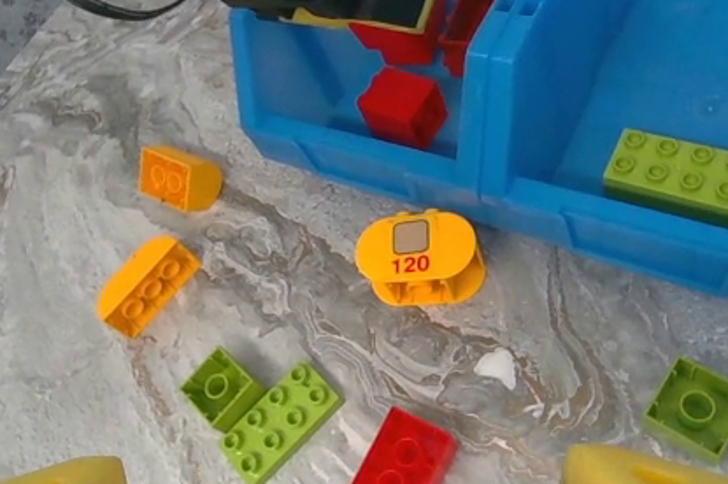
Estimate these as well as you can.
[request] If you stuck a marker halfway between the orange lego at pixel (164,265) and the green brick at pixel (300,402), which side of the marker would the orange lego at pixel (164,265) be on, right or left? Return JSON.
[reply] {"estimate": "left"}
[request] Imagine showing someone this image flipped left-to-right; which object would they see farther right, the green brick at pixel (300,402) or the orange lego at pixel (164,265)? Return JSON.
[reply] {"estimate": "the orange lego"}
